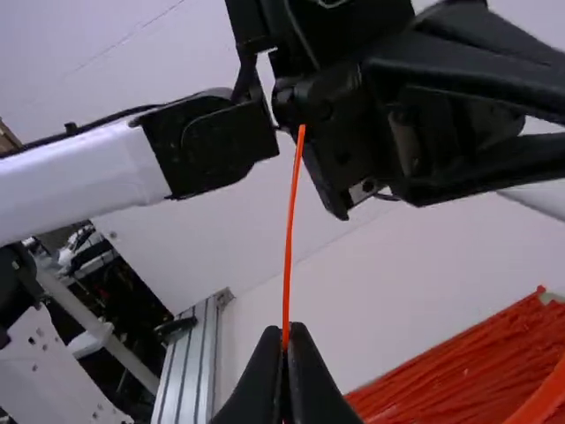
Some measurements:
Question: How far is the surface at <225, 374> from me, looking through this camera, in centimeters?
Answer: 66.2 cm.

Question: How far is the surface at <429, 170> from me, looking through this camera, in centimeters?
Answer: 13.4 cm.

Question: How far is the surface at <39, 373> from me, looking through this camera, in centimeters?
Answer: 29.6 cm.

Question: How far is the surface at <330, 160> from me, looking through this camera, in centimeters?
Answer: 14.3 cm.

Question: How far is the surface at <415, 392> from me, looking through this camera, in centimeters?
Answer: 44.9 cm.

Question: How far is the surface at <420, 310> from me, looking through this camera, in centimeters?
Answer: 55.9 cm.

